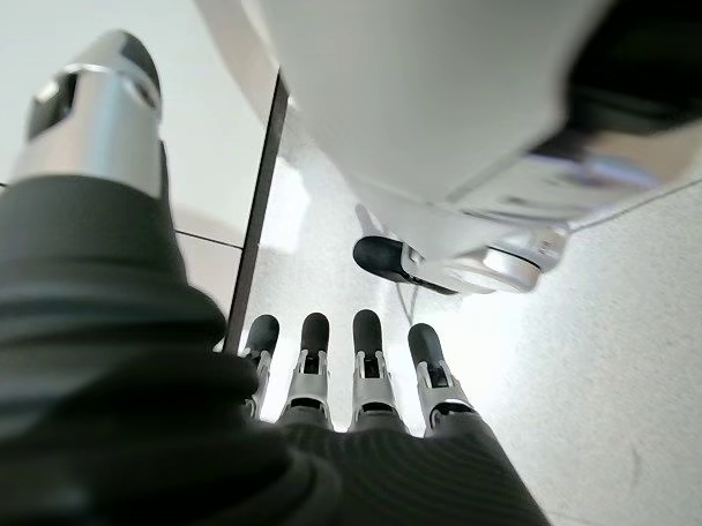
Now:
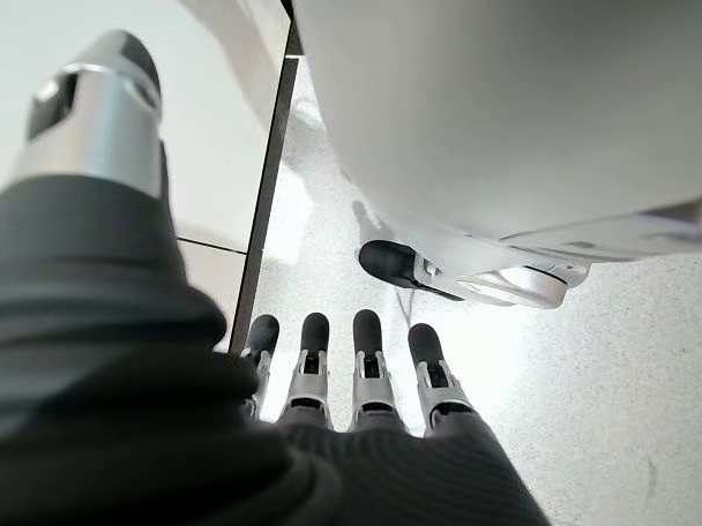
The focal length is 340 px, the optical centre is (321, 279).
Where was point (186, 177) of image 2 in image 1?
[184, 171]
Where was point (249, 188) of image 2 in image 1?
[247, 181]
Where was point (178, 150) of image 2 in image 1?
[177, 147]
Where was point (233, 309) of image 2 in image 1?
[229, 305]
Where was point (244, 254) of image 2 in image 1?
[240, 249]
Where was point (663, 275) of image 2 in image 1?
[648, 269]
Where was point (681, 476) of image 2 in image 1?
[666, 467]
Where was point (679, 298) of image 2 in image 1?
[664, 292]
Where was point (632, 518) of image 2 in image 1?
[617, 507]
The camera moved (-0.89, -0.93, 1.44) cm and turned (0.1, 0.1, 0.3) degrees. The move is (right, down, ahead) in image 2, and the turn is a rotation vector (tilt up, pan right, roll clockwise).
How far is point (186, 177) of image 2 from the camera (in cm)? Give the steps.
Same point in image 1: (184, 171)
Lens distortion: small
Without the rotation = (184, 171) rotated by (-0.1, -0.1, -0.3) degrees = (183, 172)
Parallax in y = 172 - 177 = -5 px, too small to triangulate
Depth ≈ 41.3 cm
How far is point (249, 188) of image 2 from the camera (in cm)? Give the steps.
Same point in image 1: (247, 181)
Lens distortion: small
Without the rotation = (247, 181) rotated by (-0.1, -0.1, -0.3) degrees = (246, 182)
Parallax in y = 182 - 188 = -6 px, too small to triangulate
Depth ≈ 54.2 cm
